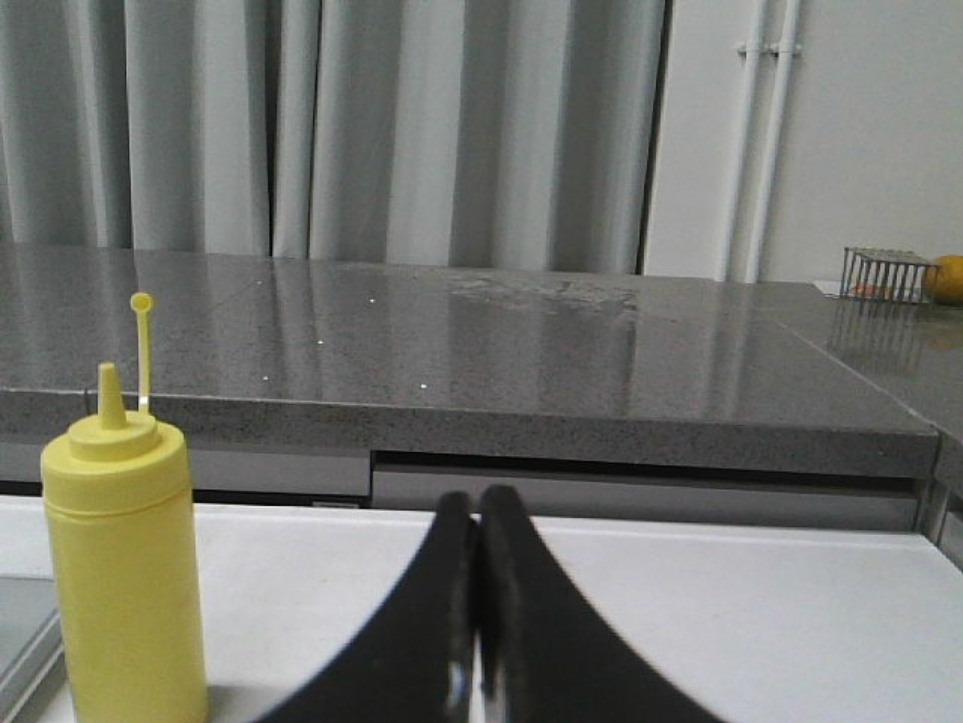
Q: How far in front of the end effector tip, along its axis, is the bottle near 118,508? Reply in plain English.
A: Around 181 millimetres forward.
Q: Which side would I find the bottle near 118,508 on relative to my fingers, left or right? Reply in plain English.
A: For the bottle near 118,508, it's left.
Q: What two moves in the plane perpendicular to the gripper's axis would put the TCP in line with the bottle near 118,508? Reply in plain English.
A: Shift 161 millimetres left and 111 millimetres down.
